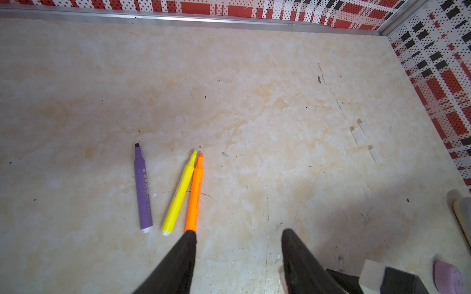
Query: How far does the arm still need to advance before the fingertips are even with the bright orange plastic felt pen at pixel column 193, row 207?
Result: Approx. 12.0 cm
Query: how much further does the gripper need to advance to be level with the purple pen at pixel column 139, row 163
Result: Approx. 14.6 cm
Query: Tell me how much farther the gripper must advance to line up with the yellow pen at pixel column 174, row 209.
Result: Approx. 11.3 cm
Query: Relative to my gripper, is the bright orange plastic felt pen at pixel column 193, row 207 on the left or the right?
Result: Left
Query: Is the tool tip left of the purple pen at pixel column 139, row 163? Yes or no?
Result: No
